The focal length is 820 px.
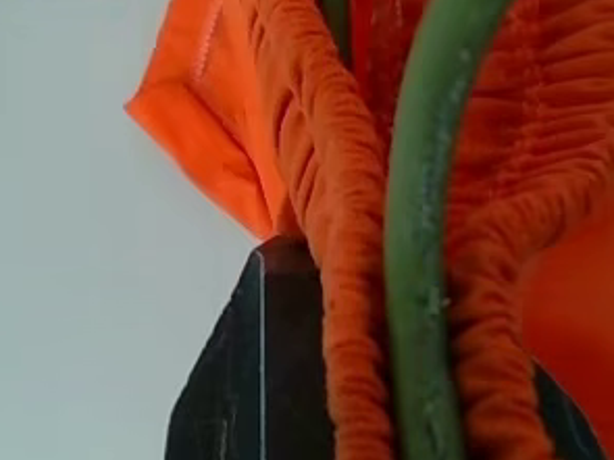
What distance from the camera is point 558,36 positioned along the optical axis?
0.088m

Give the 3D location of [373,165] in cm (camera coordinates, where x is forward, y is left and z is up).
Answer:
(6.7, -0.5, 0.5)

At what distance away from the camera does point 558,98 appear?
0.281 feet

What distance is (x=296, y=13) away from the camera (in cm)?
8.0

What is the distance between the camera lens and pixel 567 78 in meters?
0.087

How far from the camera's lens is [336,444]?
5.9 cm

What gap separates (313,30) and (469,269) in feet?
0.095

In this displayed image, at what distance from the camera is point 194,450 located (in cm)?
6.4

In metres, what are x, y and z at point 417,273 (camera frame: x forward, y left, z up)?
(0.061, -0.008, -0.003)

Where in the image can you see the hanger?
(417,244)

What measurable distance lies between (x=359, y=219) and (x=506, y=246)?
0.042 feet

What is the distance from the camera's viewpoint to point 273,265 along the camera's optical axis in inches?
2.75

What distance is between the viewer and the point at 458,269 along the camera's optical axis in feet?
0.212
